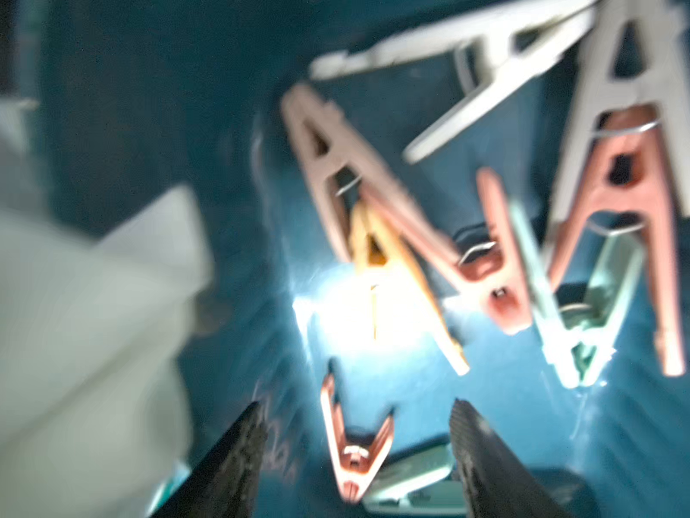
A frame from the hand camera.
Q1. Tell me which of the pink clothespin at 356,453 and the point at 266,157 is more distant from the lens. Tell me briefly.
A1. The farther one is the pink clothespin at 356,453.

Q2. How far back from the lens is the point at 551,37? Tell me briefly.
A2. 75 millimeters, roughly.

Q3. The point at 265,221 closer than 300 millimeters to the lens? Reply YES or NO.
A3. YES.

